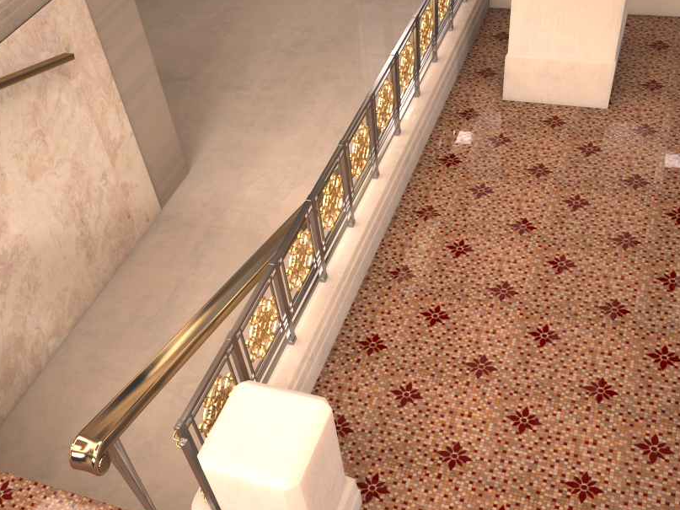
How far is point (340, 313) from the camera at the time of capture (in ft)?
12.9

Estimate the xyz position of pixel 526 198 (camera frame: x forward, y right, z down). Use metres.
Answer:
(4.58, 1.12, -0.33)

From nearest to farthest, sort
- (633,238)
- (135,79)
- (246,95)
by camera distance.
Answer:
(633,238) < (135,79) < (246,95)

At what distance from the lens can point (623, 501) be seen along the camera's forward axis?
3.06m

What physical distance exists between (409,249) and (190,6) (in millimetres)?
11331

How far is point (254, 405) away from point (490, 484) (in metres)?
1.21

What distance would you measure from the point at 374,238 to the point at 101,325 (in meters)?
5.11

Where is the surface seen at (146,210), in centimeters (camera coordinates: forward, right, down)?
(951, -246, -56)

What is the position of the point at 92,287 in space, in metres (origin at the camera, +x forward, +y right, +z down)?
(8.66, -2.90, 0.38)

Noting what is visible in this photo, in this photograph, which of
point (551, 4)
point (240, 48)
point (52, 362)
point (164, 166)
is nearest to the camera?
point (551, 4)

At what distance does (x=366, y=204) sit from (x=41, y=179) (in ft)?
15.3

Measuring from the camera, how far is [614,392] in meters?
3.47

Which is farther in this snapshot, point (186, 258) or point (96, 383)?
point (186, 258)

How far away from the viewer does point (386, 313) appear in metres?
4.01

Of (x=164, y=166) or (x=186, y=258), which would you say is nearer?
(x=186, y=258)

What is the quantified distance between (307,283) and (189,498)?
3.84m

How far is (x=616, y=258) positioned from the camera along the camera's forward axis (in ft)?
13.5

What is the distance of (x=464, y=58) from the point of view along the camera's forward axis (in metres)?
5.82

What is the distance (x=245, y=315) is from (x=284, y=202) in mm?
6742

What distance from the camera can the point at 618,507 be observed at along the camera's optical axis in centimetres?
304

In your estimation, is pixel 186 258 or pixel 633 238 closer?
pixel 633 238

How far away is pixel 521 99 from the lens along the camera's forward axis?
5336mm

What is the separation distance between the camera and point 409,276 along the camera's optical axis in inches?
165
